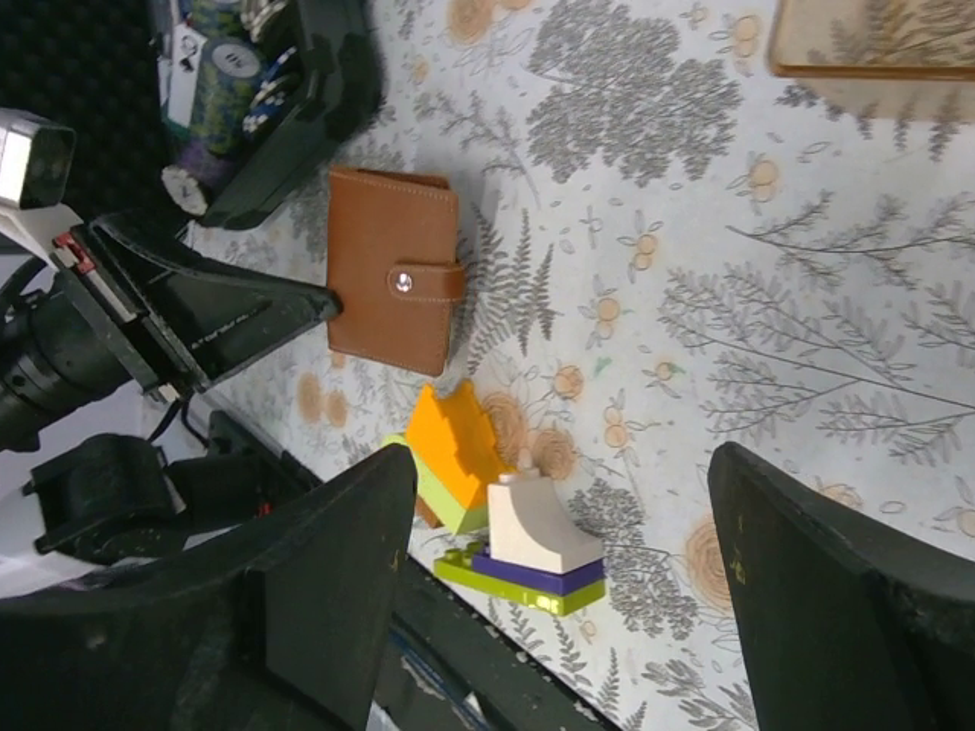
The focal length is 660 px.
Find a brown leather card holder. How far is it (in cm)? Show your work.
Pixel: (395, 274)
Edges: (396, 172), (396, 364)
Size in pixels = 364 − 172 = 192 px
True size ≈ 10.6 cm
Distance = focal length × true size ÷ size in pixels = 660 × 10.6 ÷ 192 = 36.4 cm
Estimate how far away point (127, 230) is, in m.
0.331
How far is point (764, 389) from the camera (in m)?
0.269
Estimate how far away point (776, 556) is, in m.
0.103
